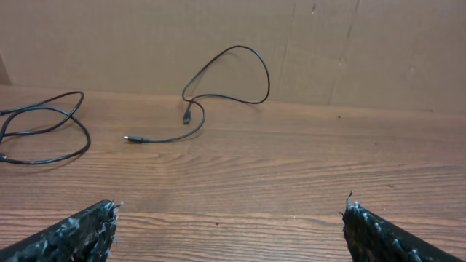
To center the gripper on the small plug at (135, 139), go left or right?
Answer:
left
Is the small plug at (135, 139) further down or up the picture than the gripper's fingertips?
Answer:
up
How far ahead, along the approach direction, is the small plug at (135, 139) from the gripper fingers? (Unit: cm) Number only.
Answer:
29.8
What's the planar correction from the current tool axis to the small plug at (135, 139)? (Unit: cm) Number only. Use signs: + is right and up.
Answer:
(-17.4, -12.4)
